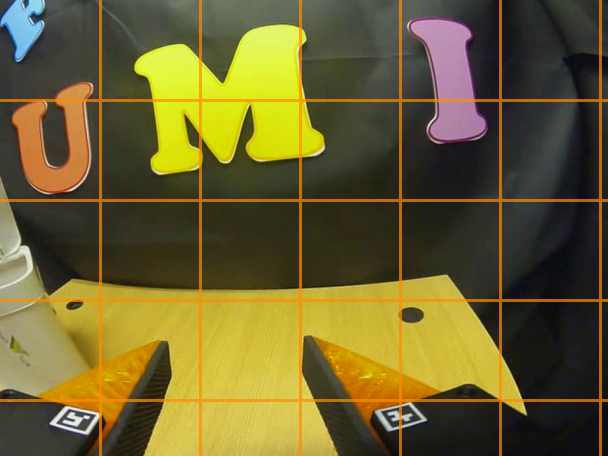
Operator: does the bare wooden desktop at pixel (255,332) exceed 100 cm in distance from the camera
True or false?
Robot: False
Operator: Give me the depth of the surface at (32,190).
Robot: The depth is 53.5 cm.
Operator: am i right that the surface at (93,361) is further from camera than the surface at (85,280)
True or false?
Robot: False
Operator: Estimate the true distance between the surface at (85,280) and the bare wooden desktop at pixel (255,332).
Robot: Just about 56.1 cm.
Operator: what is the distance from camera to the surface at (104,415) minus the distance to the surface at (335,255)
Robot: I'd say -60.7 cm.
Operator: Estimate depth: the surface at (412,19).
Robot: That's 46.4 cm.
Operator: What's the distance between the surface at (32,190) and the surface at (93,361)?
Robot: 53.0 cm
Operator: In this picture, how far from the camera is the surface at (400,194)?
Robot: Roughly 60.8 cm.
